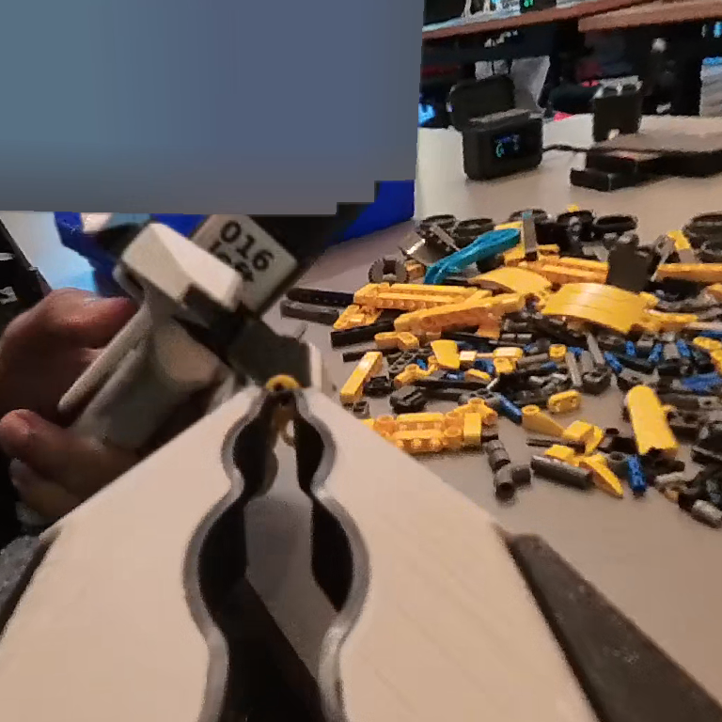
Estimate the real-world distance between the spot at (x=167, y=502) and the spot at (x=605, y=270).
~0.431 m.
how far past the spot at (x=167, y=502) is the spot at (x=582, y=298), depth-wise
~0.339 m.
depth check: the spot at (x=298, y=400) vs the spot at (x=605, y=270), which is farther
The spot at (x=605, y=270).
What depth does the camera see the spot at (x=285, y=453) at?
~0.355 m.
In this picture, how far from the camera is the spot at (x=630, y=222)?
~0.552 m.
Roughly how far is the spot at (x=582, y=298) from the spot at (x=676, y=150) in the actual scene?
~0.364 m.
Quick one: depth of the spot at (x=676, y=150)?
~0.733 m.
